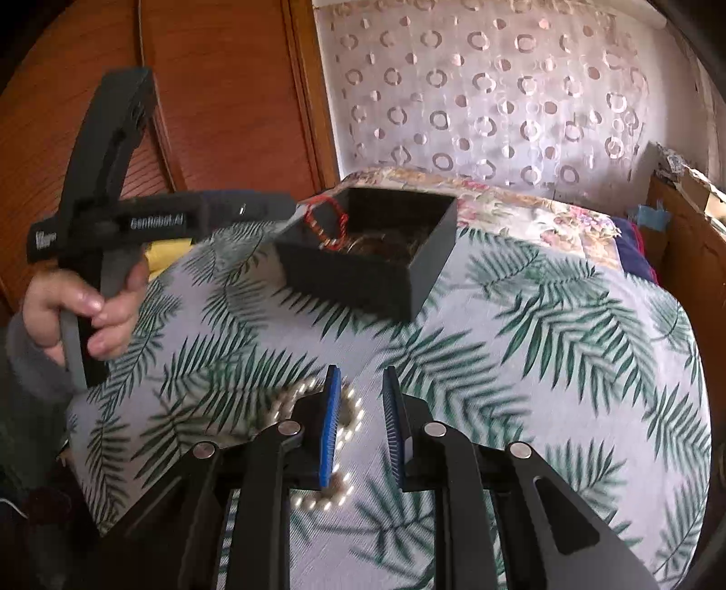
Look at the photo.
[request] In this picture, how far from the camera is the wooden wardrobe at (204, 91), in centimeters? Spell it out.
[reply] sixty-four centimetres
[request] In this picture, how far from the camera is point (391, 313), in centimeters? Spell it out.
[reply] twenty-one centimetres
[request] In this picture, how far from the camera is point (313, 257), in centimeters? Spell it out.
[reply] twenty-one centimetres
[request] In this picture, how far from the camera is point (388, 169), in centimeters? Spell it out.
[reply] one hundred thirty-three centimetres
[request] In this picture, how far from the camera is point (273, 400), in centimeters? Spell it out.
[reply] eighteen centimetres
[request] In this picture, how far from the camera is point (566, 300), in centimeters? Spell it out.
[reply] twenty centimetres
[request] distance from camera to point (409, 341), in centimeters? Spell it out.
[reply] twenty centimetres
